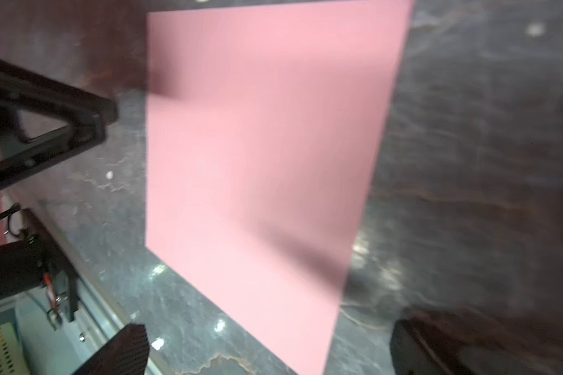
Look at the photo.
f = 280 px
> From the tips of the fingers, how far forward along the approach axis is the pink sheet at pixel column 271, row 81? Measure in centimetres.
Around 5.9 centimetres forward.
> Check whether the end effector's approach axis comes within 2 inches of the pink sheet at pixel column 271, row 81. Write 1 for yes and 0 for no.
0
